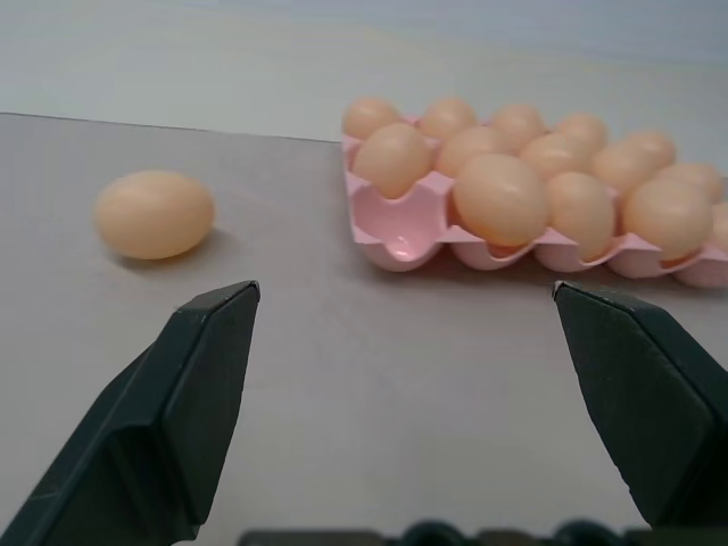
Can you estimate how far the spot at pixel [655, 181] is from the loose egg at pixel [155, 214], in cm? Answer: Approx. 24 centimeters
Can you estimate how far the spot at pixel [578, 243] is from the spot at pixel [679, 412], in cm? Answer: Approx. 16 centimeters
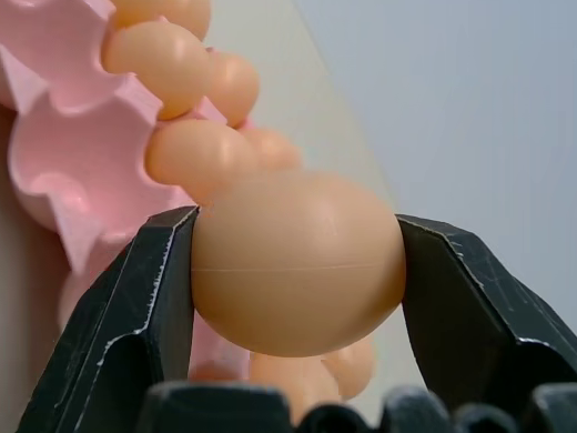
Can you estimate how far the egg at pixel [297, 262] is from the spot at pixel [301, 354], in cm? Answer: Approx. 2 centimeters
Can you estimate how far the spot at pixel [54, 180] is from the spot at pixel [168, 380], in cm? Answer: Approx. 9 centimeters
